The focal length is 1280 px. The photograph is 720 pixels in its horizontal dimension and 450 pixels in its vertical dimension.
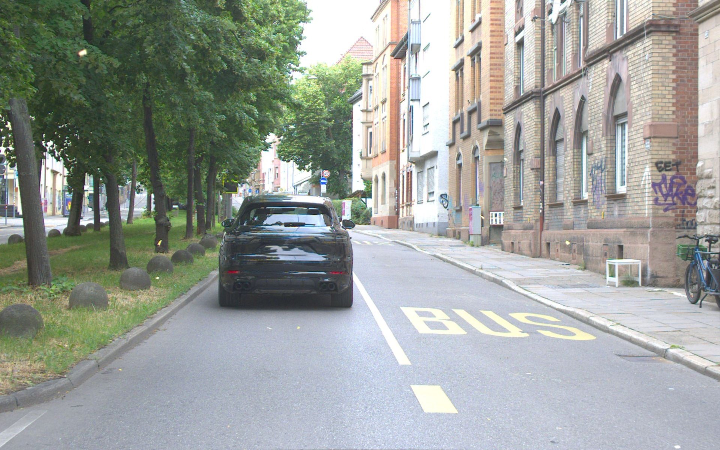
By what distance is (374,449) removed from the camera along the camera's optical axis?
8051 millimetres

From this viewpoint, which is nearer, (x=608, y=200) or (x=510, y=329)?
(x=510, y=329)

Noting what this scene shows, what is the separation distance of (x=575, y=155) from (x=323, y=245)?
695 inches

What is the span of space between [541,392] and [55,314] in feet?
21.5

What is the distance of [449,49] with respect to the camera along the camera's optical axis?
189 ft

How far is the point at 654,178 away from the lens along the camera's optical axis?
24803 millimetres

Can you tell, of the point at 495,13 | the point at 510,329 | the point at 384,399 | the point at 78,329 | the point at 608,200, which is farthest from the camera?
the point at 495,13

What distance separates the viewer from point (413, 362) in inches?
501

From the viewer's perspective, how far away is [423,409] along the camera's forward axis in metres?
9.59

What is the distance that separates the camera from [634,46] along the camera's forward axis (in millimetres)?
26211

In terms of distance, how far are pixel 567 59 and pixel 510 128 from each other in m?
9.03

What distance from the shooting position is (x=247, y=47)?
27761 millimetres

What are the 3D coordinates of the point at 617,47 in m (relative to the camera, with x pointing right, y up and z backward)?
(5.54, 3.65, -27.34)

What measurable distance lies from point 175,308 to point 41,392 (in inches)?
307

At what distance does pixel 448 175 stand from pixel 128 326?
4438cm

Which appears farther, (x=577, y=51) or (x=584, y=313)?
(x=577, y=51)

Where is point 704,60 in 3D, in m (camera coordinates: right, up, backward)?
(6.54, 2.99, -24.18)

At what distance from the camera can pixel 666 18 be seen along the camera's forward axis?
24.2 m

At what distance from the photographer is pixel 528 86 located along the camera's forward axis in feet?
129

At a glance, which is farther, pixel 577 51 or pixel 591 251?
pixel 577 51

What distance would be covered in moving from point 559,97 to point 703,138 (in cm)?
1127

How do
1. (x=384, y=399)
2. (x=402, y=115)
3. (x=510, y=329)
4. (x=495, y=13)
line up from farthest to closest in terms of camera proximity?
(x=402, y=115), (x=495, y=13), (x=510, y=329), (x=384, y=399)

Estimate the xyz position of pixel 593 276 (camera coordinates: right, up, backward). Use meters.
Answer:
(4.91, -1.15, -26.82)
